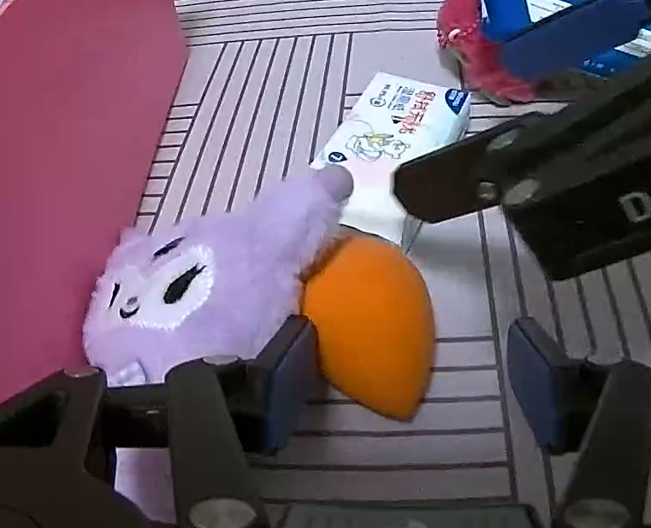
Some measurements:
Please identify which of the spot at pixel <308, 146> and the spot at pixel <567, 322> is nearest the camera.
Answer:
spot at pixel <567, 322>
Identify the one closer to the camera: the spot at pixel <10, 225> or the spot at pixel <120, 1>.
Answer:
spot at pixel <10, 225>
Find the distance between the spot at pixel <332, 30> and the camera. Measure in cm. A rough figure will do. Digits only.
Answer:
33
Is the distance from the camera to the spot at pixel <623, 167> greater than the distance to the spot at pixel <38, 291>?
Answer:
no
